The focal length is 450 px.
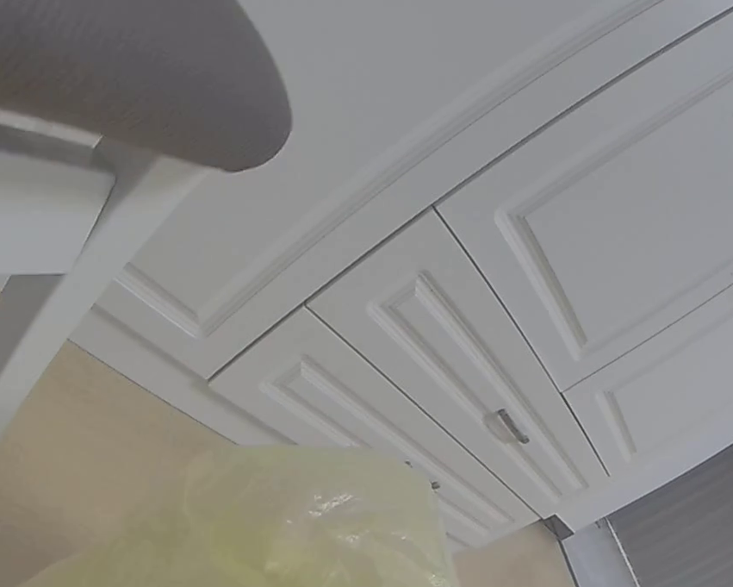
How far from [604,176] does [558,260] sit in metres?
0.116

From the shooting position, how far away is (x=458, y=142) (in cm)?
44.5

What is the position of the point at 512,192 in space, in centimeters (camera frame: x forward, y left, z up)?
(48.0, -15.8, 11.3)

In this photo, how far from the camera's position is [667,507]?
4.790 metres

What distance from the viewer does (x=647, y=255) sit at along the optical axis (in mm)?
546

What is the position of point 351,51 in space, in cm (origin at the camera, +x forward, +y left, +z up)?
(38.7, 1.2, 21.9)

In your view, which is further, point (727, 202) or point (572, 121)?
point (727, 202)

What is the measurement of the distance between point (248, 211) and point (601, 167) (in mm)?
388

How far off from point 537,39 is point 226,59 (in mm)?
403

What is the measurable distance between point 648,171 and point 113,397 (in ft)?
2.354

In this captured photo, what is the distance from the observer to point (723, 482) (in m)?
4.568

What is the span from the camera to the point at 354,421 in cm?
64.4

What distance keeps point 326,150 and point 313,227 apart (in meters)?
0.082

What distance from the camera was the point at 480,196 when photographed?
1.570 ft

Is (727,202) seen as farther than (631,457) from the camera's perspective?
No

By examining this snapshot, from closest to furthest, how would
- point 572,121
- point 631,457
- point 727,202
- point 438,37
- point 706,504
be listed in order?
point 438,37 → point 572,121 → point 727,202 → point 631,457 → point 706,504

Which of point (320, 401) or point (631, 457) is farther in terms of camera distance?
point (631, 457)

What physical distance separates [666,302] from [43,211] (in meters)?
0.722

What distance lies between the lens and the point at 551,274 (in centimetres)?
54.7

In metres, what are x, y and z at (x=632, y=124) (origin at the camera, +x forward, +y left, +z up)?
(0.448, -0.289, 0.196)

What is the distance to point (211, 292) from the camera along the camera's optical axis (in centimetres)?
49.9

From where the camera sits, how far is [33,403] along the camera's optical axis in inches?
16.41

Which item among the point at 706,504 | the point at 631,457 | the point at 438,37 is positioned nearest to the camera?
the point at 438,37
